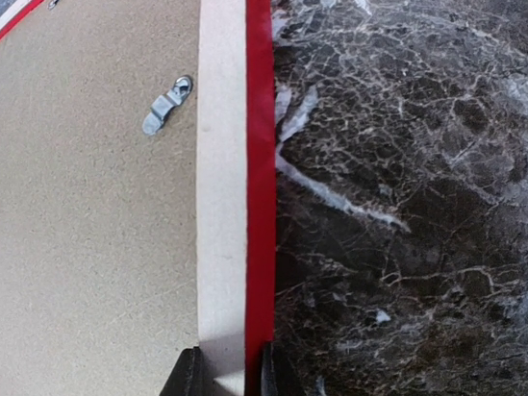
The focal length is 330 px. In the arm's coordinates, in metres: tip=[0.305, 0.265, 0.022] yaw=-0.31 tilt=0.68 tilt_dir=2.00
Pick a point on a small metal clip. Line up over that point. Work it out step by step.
Small metal clip: at (174, 98)
Spot straight below the gripper: (232, 361)
Offset right in the image ~ -0.023 m
Offset up in the image ~ 0.086 m
Image right, in the arm's axes = (cos(yaw), sin(yaw)) = (cos(-0.31), sin(-0.31)) = (0.952, -0.305)
Image up, in the arm's axes = (-sin(yaw), cos(yaw)) = (0.305, 0.952)
Move = offset right * image right + offset up * image up = -0.023 * (0.952, -0.305) + 0.086 * (0.305, 0.952) = (0.004, 0.089) m
New position = tip + move = (0.305, 0.265) + (0.004, 0.089) = (0.309, 0.354) m
Distance to move = sqrt(0.004**2 + 0.089**2) = 0.089 m
Lined up before moving (within 0.02 m)? 0.089 >= 0.02, so no
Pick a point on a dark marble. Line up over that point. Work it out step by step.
Dark marble: at (411, 64)
Spot straight below the gripper: (232, 361)
Offset right in the image ~ 0.054 m
Offset up in the image ~ 0.088 m
Image right, in the arm's axes = (cos(yaw), sin(yaw)) = (cos(-0.31), sin(-0.31)) = (0.952, -0.305)
Image up, in the arm's axes = (-sin(yaw), cos(yaw)) = (0.305, 0.952)
Move = offset right * image right + offset up * image up = 0.054 * (0.952, -0.305) + 0.088 * (0.305, 0.952) = (0.078, 0.067) m
New position = tip + move = (0.305, 0.265) + (0.078, 0.067) = (0.383, 0.332) m
Distance to move = sqrt(0.078**2 + 0.067**2) = 0.103 m
Lined up before moving (within 0.02 m)? 0.103 >= 0.02, so no
